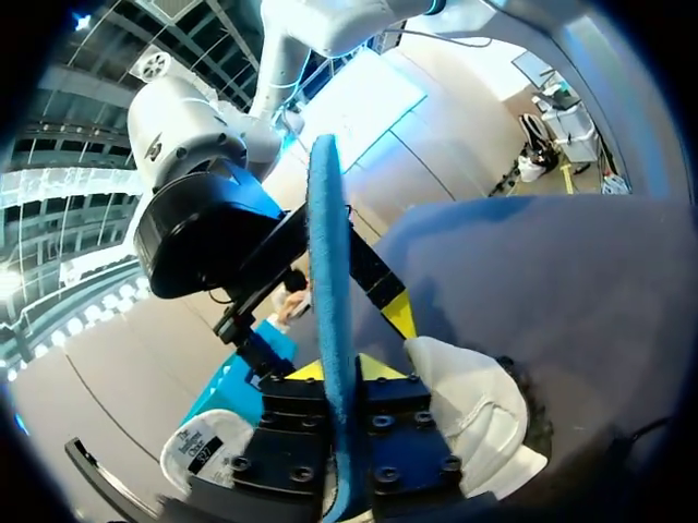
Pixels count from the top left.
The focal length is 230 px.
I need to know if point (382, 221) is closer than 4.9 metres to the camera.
yep
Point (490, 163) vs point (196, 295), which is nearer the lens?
point (490, 163)
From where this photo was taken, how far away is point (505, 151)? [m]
about 1.85 metres
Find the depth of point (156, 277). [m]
about 0.08 metres
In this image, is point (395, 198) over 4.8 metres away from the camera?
nope
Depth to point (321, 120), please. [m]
about 1.60 metres
